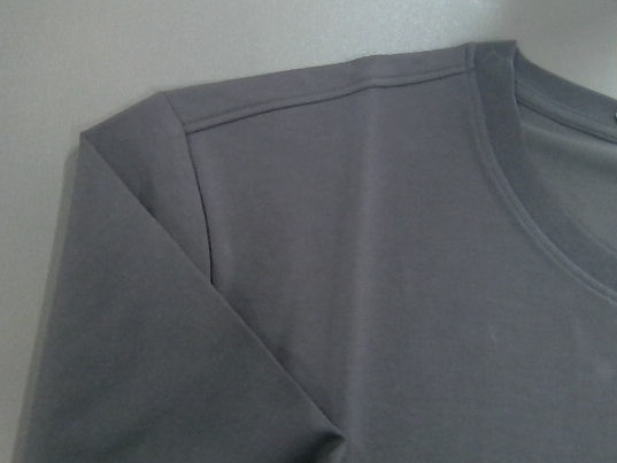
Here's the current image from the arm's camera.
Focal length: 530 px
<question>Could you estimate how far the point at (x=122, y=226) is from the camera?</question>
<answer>approx. 7.1 inches</answer>
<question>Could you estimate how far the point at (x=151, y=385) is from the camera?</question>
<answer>approx. 6.6 inches</answer>
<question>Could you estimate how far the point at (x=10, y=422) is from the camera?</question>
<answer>approx. 6.3 inches</answer>
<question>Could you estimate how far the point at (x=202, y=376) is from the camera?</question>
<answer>approx. 6.8 inches</answer>
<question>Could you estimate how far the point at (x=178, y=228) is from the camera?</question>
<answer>approx. 7.3 inches</answer>
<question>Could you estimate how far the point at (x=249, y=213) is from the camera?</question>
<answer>approx. 7.7 inches</answer>
